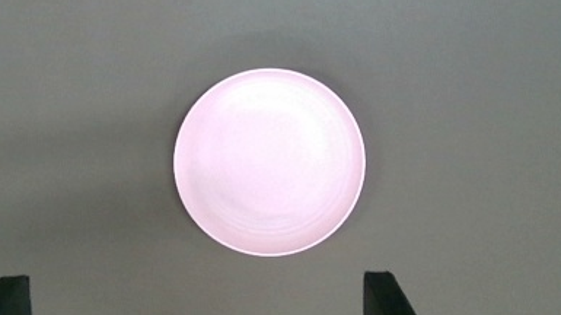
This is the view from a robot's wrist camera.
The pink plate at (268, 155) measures 19 cm across.
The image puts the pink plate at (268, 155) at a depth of 60 cm.
